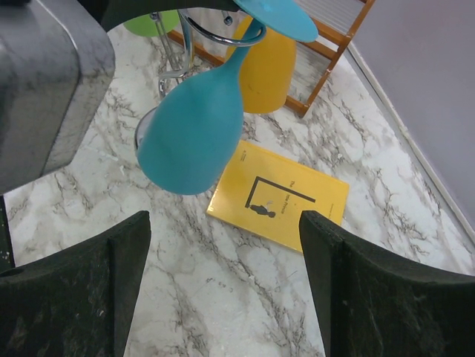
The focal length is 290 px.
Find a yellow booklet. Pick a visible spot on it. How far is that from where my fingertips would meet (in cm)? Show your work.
Where the fingertips would meet: pixel (225, 215), depth: about 14.9 cm
Yellow booklet: pixel (264, 190), depth: about 49.3 cm
Forward = object depth - fingertip depth = 49.3 - 14.9 = 34.4 cm
Right of the fingertips: about 5.0 cm
Down from the fingertips: about -0.1 cm
Straight-line distance = sqrt(forward^2 + right^2 + down^2) = sqrt(34.4^2 + 5.0^2 + (-0.1)^2) = 34.8 cm
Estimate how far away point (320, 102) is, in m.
0.599
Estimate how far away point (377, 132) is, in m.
0.593
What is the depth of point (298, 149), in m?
0.549
